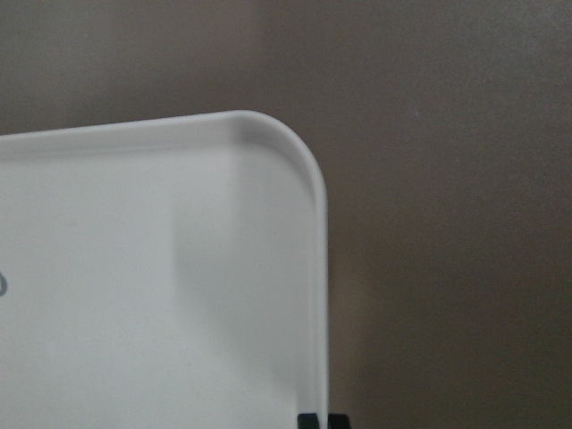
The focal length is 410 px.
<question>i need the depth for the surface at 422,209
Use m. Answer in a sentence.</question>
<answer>In this image, the depth of the surface at 422,209 is roughly 0.223m.</answer>
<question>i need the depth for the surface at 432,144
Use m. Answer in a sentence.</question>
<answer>In this image, the depth of the surface at 432,144 is roughly 0.221m.</answer>
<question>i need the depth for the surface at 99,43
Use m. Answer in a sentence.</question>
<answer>In this image, the depth of the surface at 99,43 is roughly 0.307m.</answer>
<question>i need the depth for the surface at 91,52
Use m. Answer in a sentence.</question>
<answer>In this image, the depth of the surface at 91,52 is roughly 0.310m.</answer>
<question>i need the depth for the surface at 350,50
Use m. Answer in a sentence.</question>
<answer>In this image, the depth of the surface at 350,50 is roughly 0.237m.</answer>
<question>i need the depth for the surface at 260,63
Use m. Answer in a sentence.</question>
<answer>In this image, the depth of the surface at 260,63 is roughly 0.258m.</answer>
